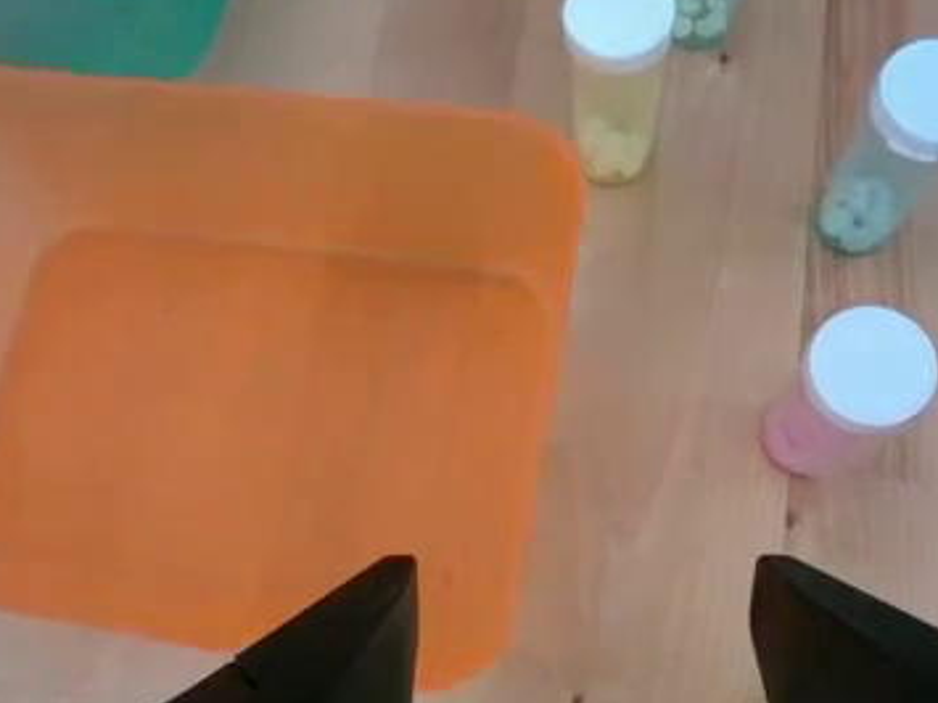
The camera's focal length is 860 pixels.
In standard image coordinates, where y grows downward, which of the pink bottle at (867, 384) or the white-capped bottle at (936, 80) has the larger y value?
the pink bottle
Cropping away the half of the image without the part of the orange bin at (151, 379), which half would be kept, left or right?
left
Suppose the image is rotated 180 degrees. Which of the pink bottle at (867, 384) or the white-capped bottle at (936, 80) would end up nearer the top edge?
the pink bottle
